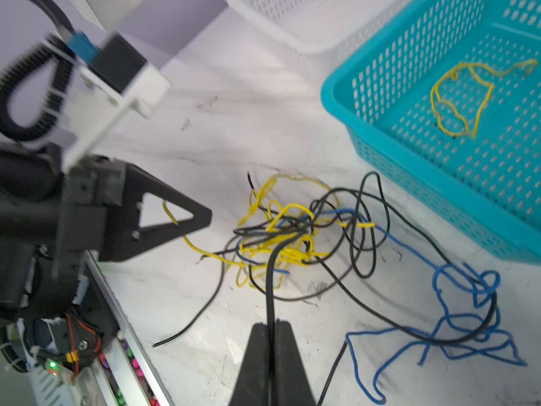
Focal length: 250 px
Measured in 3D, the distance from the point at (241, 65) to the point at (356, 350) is 18.1 in.
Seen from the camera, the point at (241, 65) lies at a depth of 18.1 in.
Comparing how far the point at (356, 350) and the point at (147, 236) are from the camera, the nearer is the point at (147, 236).
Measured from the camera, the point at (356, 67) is 10.0 in away.
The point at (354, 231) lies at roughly 11.2 in from the camera.
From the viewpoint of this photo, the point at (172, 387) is 10.7 in away.
